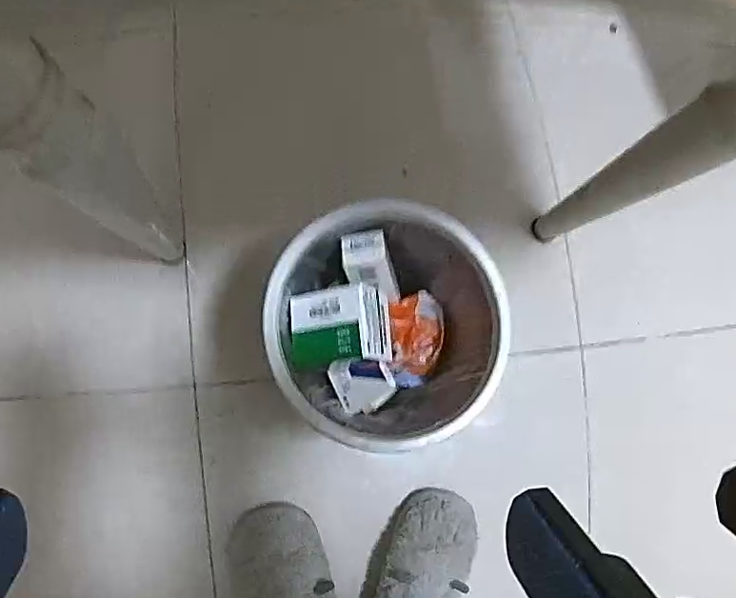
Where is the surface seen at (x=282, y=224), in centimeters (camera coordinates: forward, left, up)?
(83.0, 12.2, 10.8)

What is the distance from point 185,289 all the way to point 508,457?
0.53 m

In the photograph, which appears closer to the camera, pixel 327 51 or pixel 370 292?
pixel 370 292

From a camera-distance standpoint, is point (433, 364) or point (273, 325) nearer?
point (273, 325)

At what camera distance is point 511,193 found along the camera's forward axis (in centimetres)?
89.0

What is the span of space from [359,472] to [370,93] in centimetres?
56.9

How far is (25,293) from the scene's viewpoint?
0.76 metres

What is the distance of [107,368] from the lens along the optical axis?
76.0cm

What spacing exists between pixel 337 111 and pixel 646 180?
48.0cm

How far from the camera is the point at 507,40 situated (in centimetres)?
92.6

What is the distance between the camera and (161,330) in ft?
2.56

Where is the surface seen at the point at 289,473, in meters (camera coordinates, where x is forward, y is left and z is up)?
(0.779, 0.104, -0.242)

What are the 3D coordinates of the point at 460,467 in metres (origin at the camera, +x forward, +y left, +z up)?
(0.818, -0.139, -0.240)

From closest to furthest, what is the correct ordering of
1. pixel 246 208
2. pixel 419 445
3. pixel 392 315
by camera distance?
1. pixel 419 445
2. pixel 392 315
3. pixel 246 208

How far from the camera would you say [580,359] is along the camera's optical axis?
0.87m

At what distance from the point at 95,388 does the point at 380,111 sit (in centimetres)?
59.4

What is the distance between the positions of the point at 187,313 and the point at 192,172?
211 millimetres

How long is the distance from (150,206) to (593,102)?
765mm

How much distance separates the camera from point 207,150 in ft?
2.72

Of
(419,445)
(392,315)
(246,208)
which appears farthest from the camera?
(246,208)

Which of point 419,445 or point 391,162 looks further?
point 391,162

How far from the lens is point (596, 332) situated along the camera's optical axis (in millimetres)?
880

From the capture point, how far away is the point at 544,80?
926 mm
